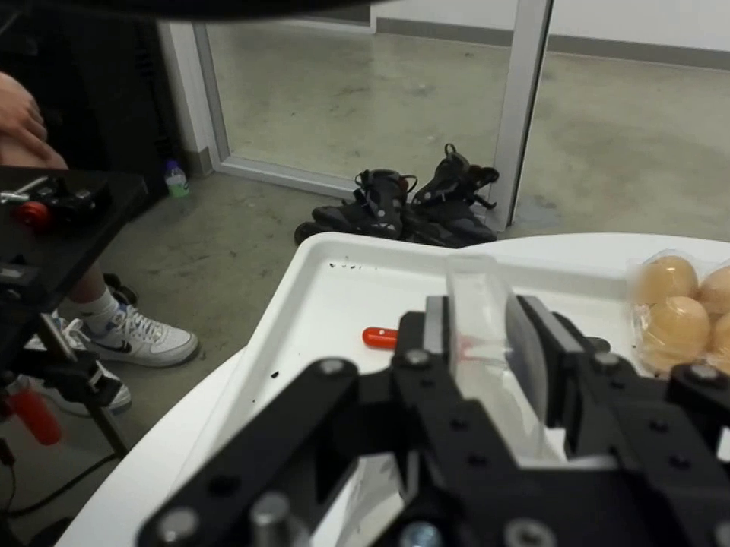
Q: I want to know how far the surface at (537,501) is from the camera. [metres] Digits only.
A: 0.08
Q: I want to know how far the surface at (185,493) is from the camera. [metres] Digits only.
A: 0.09
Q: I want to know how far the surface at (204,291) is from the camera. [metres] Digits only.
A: 1.56
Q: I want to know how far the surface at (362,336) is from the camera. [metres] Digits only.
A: 0.48
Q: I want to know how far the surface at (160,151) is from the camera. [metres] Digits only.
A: 1.86
